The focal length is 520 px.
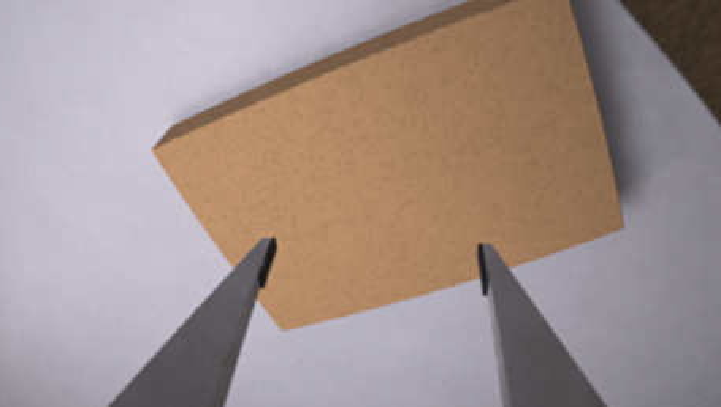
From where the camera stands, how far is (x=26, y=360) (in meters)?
0.535

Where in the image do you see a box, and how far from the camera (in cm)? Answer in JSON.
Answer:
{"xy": [408, 157], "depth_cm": 29.2}

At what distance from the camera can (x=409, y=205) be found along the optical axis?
310mm

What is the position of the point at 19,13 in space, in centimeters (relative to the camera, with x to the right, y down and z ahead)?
(-24.2, -12.3, 29.3)

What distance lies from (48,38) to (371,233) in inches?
10.17

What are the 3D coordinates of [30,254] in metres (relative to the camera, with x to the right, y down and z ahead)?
(-0.310, 0.056, 0.423)

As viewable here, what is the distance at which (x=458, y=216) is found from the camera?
31.2 centimetres

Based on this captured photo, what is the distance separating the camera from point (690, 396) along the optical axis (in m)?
0.482

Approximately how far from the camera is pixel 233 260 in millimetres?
348

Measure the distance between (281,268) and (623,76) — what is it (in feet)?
0.838

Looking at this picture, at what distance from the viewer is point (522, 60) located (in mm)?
254

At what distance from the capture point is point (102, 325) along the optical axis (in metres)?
0.467

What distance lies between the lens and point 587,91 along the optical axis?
0.259 m
